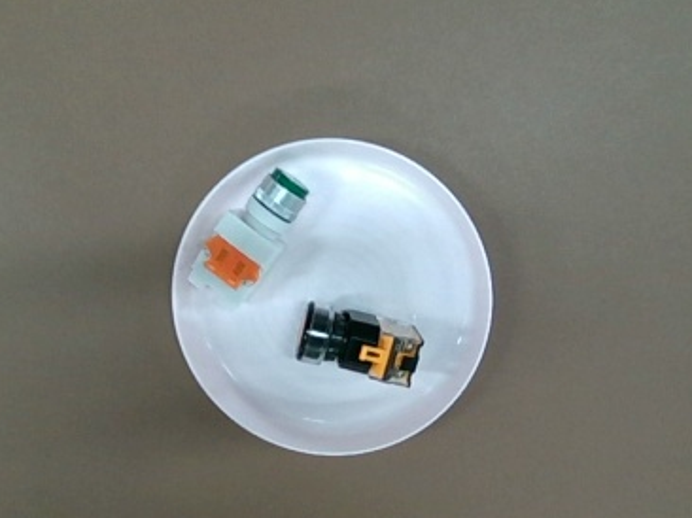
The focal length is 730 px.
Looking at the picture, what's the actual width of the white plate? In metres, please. 0.184 metres
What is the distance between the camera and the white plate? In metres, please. 0.425 metres
